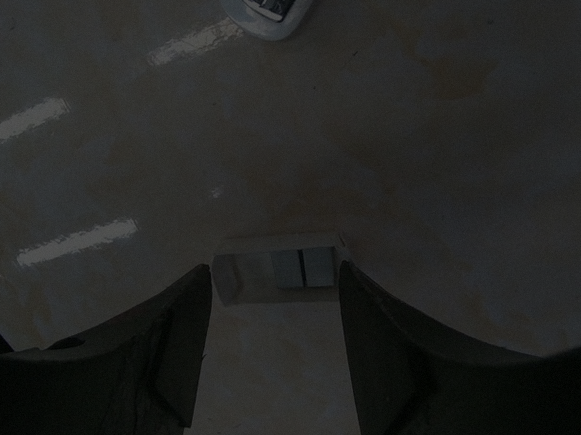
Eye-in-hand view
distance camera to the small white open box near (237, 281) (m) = 0.176
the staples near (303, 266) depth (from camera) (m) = 0.166
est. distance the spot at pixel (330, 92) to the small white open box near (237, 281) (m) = 0.094
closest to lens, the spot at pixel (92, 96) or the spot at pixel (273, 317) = spot at pixel (92, 96)
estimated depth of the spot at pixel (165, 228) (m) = 0.174
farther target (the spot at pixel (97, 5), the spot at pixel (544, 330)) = spot at pixel (544, 330)
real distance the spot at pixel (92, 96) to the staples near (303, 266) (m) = 0.113
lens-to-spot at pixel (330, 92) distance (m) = 0.138
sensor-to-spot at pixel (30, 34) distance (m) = 0.144
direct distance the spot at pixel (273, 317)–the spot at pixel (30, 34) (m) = 0.160
